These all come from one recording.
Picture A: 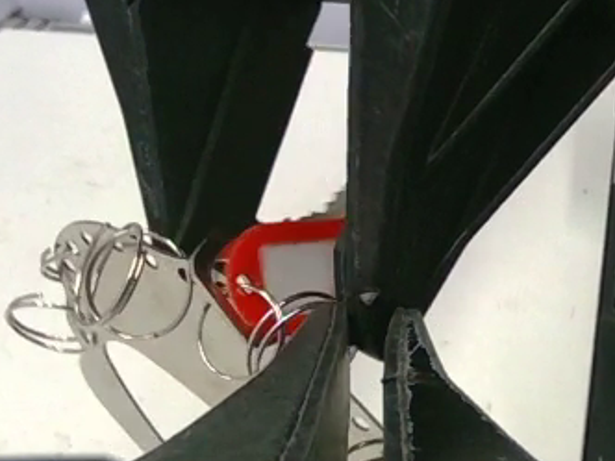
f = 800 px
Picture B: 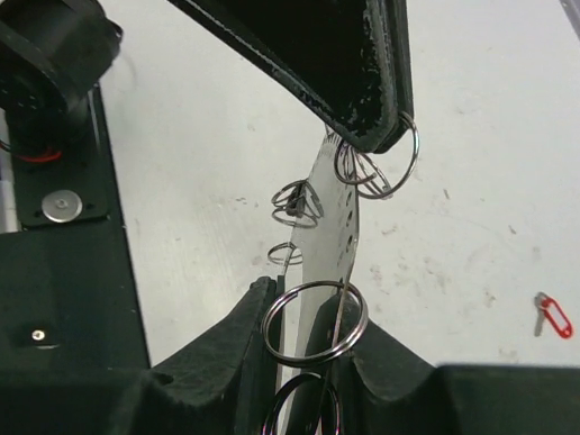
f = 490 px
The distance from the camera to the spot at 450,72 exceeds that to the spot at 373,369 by 552 mm.
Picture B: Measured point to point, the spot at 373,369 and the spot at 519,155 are 613 mm apart.
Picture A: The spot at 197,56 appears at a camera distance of 158 mm.
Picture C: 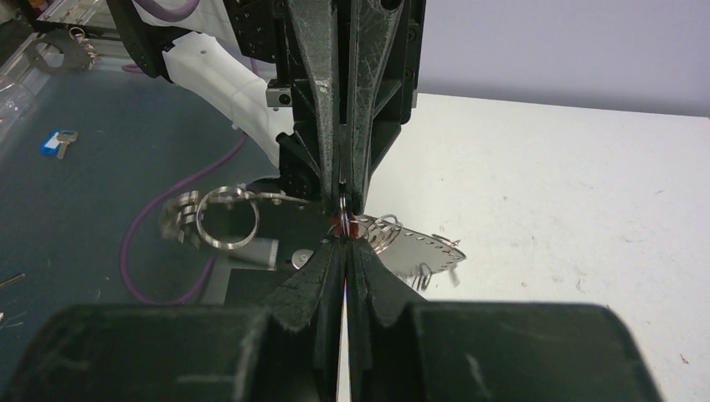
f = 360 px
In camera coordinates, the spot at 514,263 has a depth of 487 mm.
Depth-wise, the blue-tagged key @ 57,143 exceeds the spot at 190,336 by 499 mm.
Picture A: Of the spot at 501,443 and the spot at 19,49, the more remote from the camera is the spot at 19,49.
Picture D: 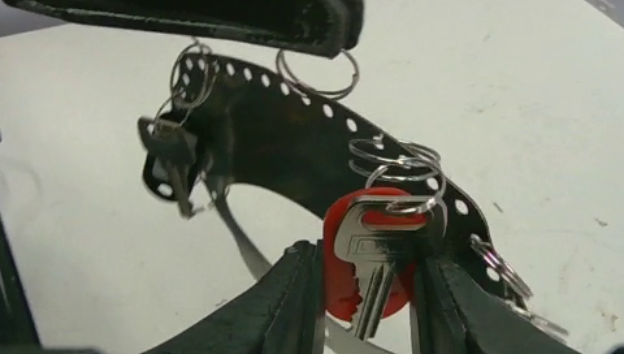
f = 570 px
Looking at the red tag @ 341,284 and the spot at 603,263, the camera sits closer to the red tag @ 341,284.
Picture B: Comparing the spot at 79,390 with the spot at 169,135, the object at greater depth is the spot at 169,135.
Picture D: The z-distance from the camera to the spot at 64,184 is 461 mm.
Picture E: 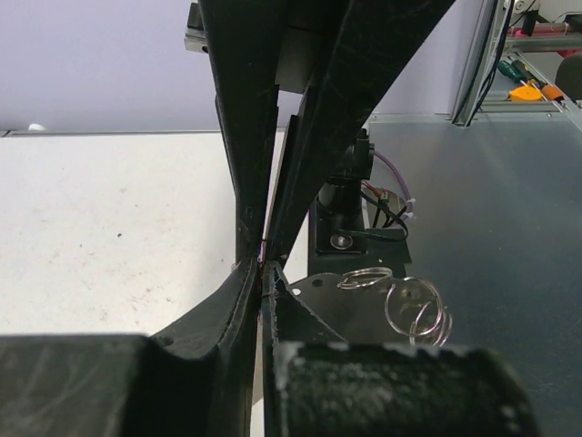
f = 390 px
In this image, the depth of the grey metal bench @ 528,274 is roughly 516 mm.
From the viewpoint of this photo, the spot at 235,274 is 125 mm away.
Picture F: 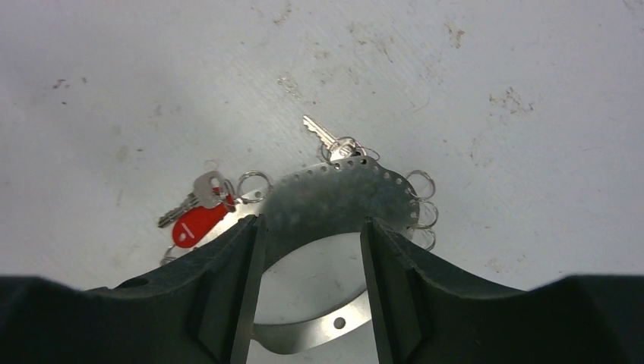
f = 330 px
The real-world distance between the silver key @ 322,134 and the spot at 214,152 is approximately 77 mm.
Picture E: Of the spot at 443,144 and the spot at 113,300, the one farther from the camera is the spot at 443,144.
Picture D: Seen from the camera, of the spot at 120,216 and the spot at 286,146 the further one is the spot at 120,216.
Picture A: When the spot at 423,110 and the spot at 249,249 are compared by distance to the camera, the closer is the spot at 423,110.
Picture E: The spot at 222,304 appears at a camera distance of 98 mm.
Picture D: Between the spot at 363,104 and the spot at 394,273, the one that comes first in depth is the spot at 394,273.
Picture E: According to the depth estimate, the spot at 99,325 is 471 mm from the camera.
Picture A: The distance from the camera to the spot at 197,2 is 156 mm.
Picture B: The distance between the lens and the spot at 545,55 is 703 mm.
